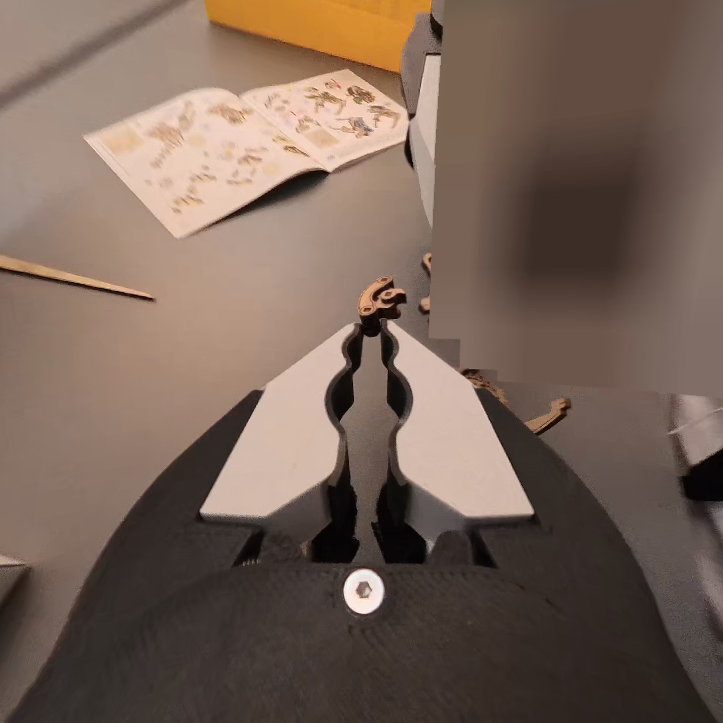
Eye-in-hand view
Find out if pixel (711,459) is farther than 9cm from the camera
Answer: yep
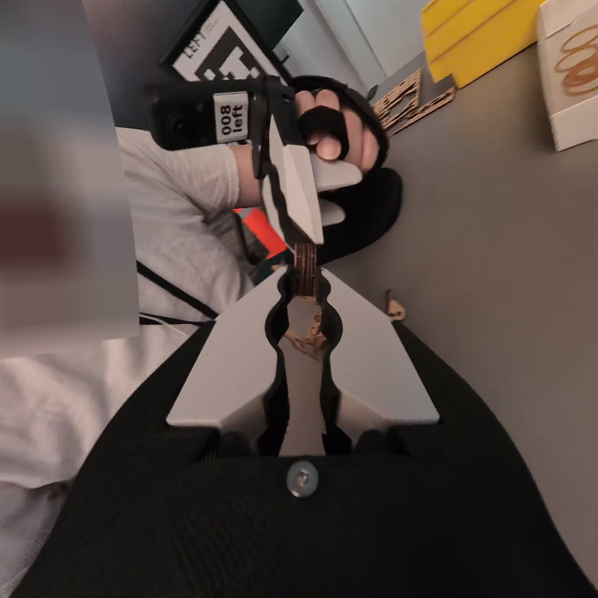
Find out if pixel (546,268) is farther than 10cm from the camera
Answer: yep
